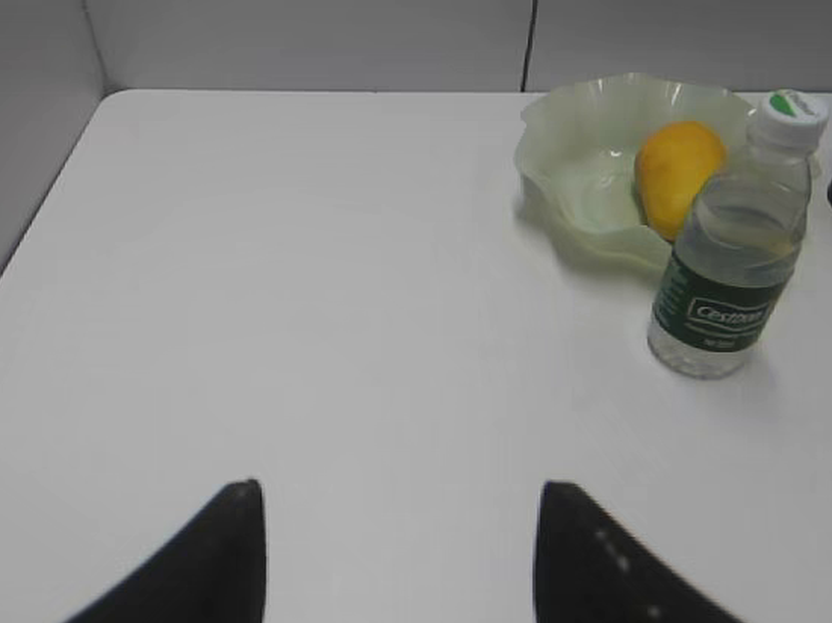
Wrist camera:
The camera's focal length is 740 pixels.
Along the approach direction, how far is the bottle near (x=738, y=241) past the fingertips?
11.3 inches.
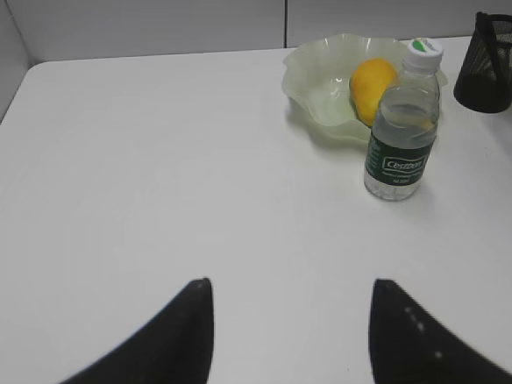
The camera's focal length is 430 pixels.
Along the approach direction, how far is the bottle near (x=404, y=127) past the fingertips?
12.1 inches.
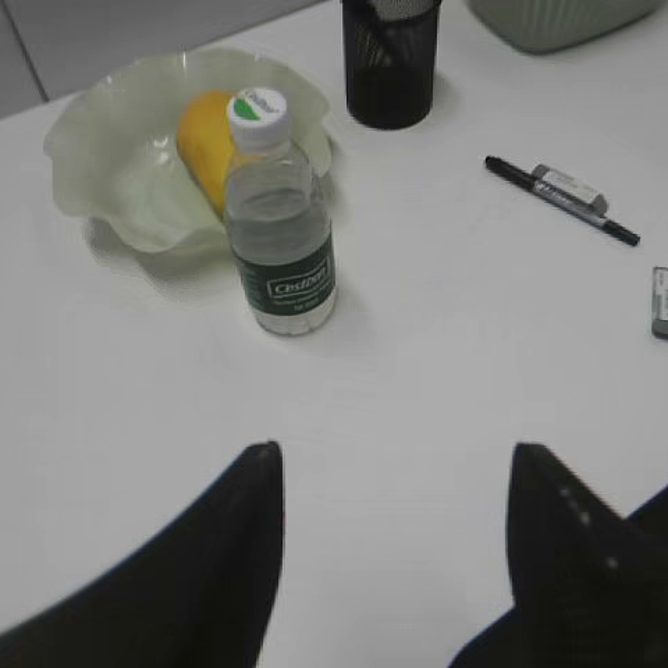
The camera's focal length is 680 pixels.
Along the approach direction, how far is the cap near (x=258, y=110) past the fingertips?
10.4 inches.
